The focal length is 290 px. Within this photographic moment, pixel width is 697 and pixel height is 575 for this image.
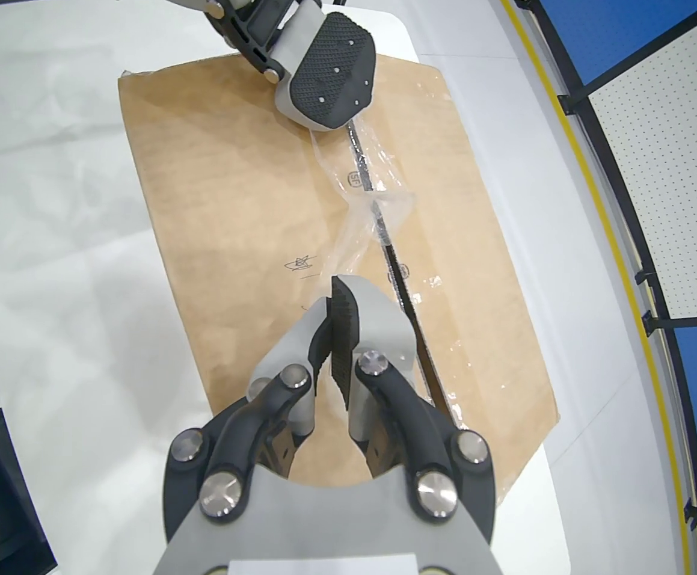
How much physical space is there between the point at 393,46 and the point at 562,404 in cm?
156.4

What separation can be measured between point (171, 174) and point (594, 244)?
2.053 meters

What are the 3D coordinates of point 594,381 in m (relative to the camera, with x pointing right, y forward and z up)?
(1.218, 1.431, -0.473)

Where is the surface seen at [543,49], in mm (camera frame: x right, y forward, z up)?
(1226, 1717, 1489)

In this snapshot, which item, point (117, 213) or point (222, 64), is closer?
point (222, 64)

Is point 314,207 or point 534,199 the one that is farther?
point 534,199

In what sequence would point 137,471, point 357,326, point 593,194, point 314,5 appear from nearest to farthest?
1. point 357,326
2. point 314,5
3. point 137,471
4. point 593,194

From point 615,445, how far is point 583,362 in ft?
1.583

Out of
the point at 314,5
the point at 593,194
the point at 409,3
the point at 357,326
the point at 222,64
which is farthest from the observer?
the point at 593,194

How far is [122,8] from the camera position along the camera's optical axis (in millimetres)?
303

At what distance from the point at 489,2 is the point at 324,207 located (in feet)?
7.598

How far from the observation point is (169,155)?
6.03 inches

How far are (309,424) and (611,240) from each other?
222.0 cm

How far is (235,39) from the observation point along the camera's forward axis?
12.8 cm

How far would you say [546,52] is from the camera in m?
1.718

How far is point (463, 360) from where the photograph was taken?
188 millimetres

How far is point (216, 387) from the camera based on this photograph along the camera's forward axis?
0.144 m

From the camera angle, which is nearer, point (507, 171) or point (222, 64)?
point (222, 64)

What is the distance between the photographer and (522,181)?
4.701 ft

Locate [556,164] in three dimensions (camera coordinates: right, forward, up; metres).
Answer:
(1.138, 1.569, 0.663)

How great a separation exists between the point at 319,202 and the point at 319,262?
0.036 metres

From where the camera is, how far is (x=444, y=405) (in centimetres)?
17.5

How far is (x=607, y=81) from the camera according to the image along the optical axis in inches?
59.55
